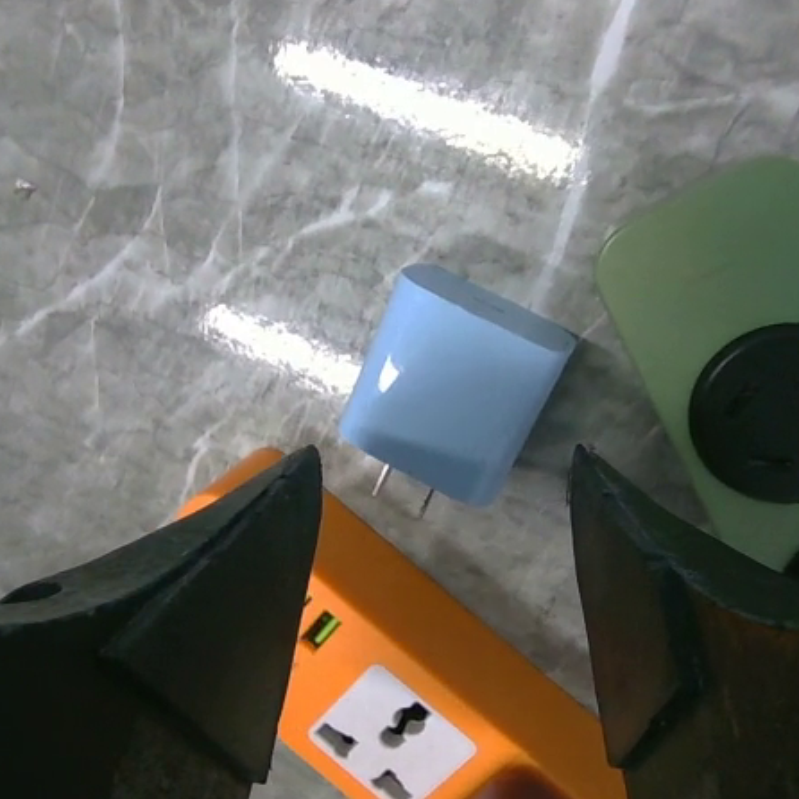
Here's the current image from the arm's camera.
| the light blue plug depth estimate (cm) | 15.4 |
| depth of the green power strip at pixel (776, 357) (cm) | 13.5 |
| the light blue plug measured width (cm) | 4.1 |
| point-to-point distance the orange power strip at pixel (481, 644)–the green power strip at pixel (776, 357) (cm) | 11.0 |
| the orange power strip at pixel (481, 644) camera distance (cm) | 19.1 |
